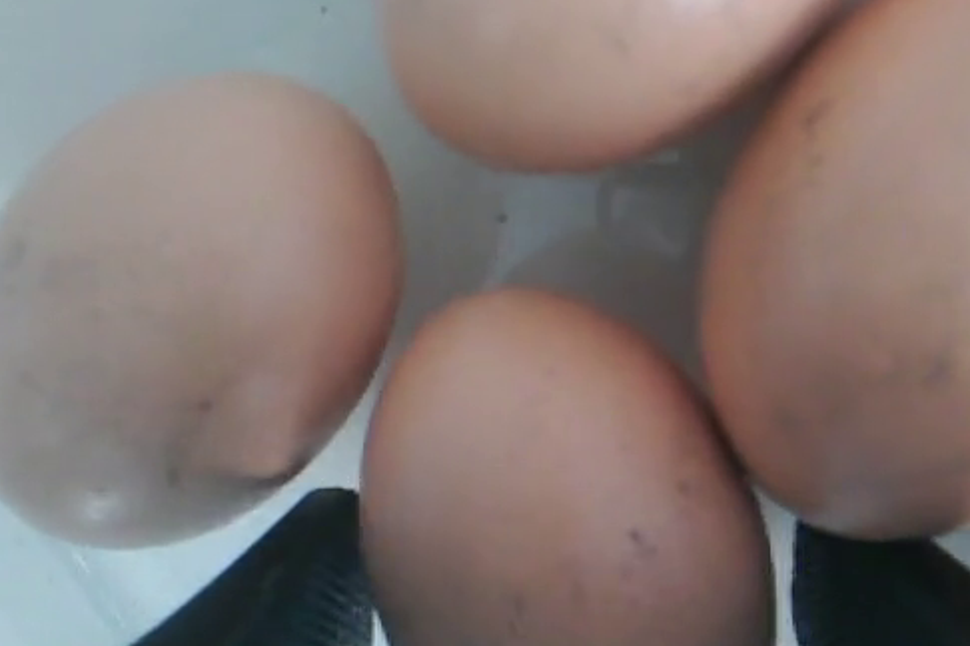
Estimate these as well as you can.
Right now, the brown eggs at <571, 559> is 3 centimetres from the gripper tips.
